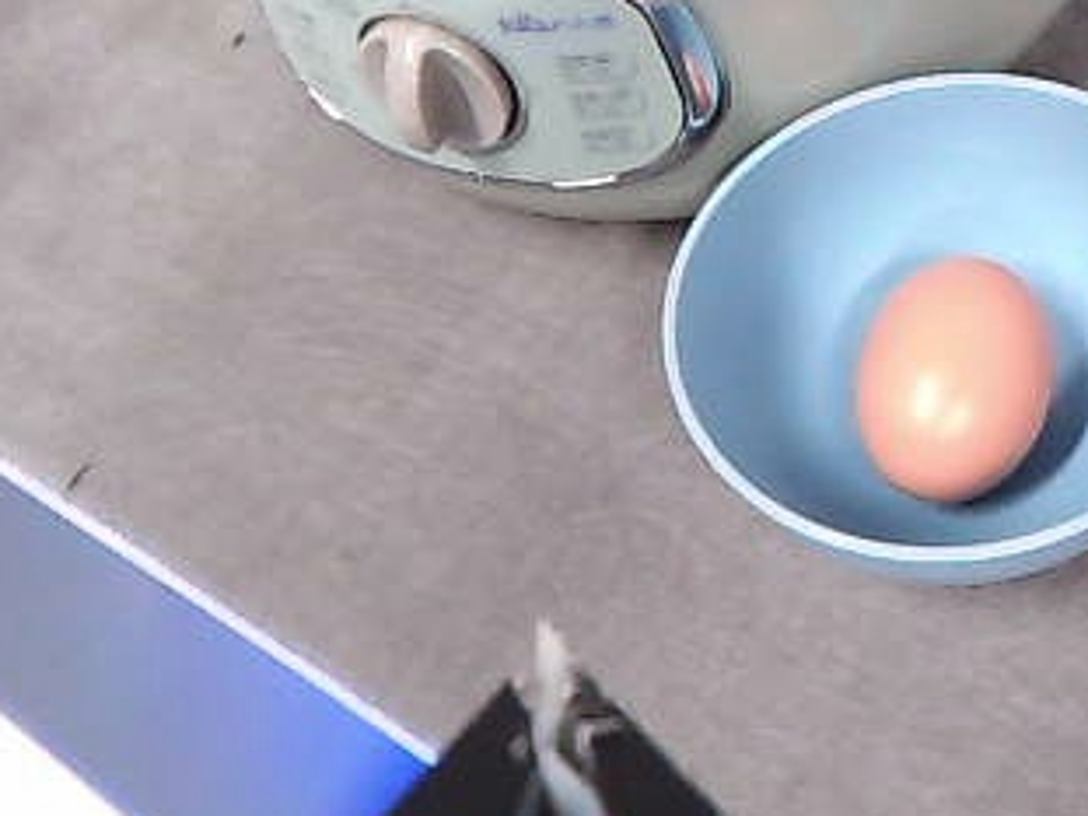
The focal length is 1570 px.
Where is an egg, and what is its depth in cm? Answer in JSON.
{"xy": [956, 362], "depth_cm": 34.5}
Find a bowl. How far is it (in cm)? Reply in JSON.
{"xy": [1033, 173], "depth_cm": 36.9}
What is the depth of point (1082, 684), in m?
0.347
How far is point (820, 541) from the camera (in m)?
0.316
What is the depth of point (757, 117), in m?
0.369
